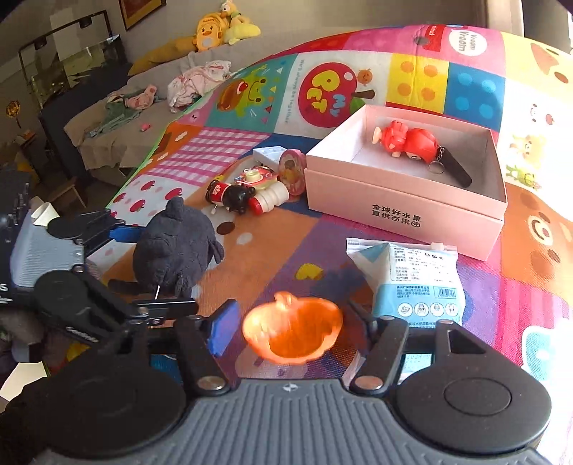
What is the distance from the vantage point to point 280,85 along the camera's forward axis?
1.558ft

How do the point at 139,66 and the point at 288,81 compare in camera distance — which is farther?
the point at 139,66

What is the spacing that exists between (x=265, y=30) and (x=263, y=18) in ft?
0.273

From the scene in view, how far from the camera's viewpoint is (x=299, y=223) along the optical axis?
28.8 cm

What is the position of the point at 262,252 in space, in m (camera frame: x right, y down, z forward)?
(-0.027, 0.010, 0.266)

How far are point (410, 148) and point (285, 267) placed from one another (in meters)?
0.240

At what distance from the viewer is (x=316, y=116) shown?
0.451 m

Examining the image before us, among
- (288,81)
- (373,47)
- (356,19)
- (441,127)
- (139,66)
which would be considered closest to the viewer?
(441,127)

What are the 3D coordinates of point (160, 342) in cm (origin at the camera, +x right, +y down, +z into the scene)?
(-4.3, 3.3, 7.7)

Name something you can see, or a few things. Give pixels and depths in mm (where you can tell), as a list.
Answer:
- red-and-black doll (229, 193): 310 mm
- pale blue tissue packet (412, 283): 159 mm
- orange pumpkin cup (292, 327)
- open pink box (394, 211): 235 mm
- red figure keychain (408, 141): 324 mm
- round pink tin (292, 172): 310 mm

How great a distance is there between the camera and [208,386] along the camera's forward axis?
0.179 ft

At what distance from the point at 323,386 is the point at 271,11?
1.612 metres

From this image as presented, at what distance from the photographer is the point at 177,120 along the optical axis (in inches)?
24.16

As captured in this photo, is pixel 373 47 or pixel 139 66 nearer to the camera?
pixel 373 47

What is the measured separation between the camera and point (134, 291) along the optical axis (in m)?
0.213

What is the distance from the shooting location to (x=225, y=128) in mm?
543

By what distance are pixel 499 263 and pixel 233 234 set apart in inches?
11.20

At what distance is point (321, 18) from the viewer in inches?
37.98
